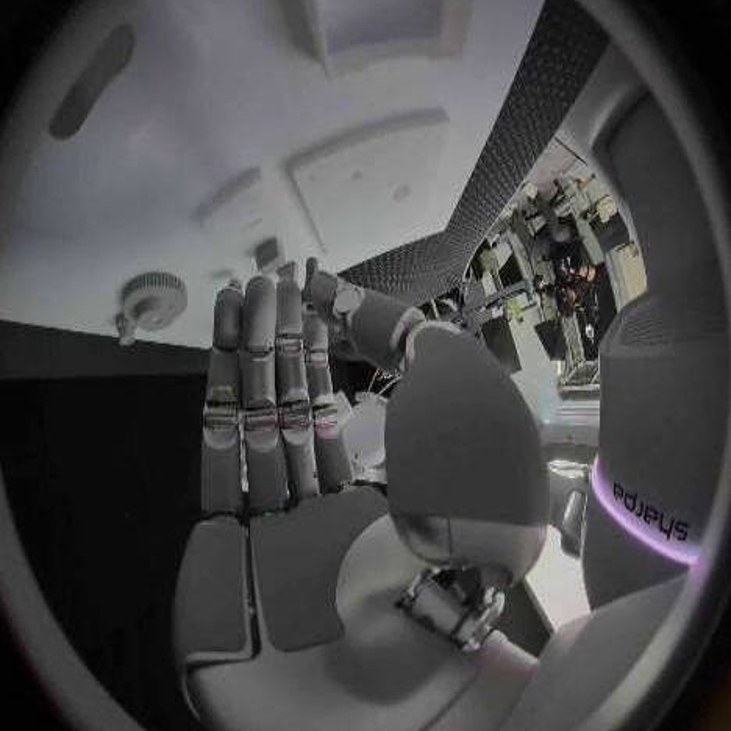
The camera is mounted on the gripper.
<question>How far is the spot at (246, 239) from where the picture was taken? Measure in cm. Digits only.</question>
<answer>13.8</answer>
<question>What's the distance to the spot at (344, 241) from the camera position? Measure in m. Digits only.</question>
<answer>0.202</answer>
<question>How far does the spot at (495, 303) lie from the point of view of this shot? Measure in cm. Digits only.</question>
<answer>117.7</answer>
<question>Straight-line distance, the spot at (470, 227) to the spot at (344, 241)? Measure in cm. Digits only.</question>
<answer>21.2</answer>
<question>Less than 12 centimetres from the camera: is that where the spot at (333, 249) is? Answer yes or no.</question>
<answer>no</answer>
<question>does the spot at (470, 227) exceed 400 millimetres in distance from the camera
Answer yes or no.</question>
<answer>no</answer>
